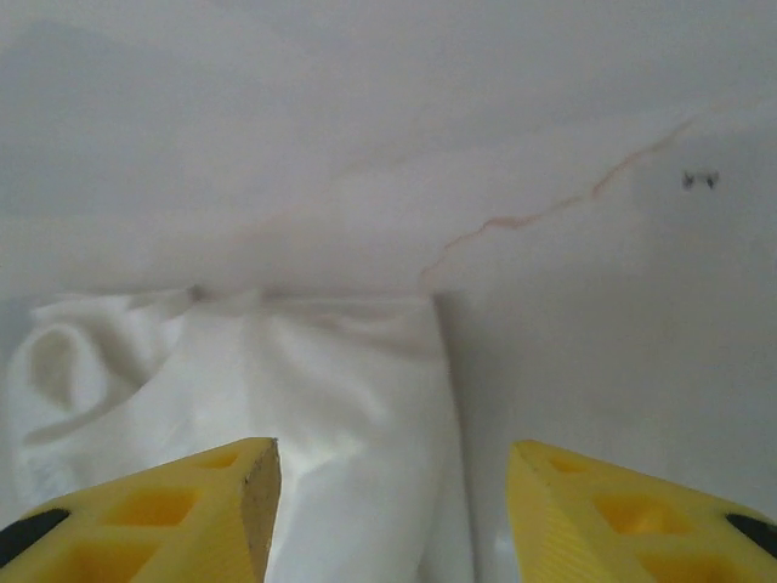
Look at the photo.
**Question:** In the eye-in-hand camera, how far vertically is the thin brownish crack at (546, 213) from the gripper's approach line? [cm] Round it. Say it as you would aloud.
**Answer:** Up: four centimetres.

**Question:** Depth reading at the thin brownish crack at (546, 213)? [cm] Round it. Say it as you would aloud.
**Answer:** Eleven centimetres.

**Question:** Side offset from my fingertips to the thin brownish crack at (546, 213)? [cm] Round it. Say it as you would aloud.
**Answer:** Right: four centimetres.

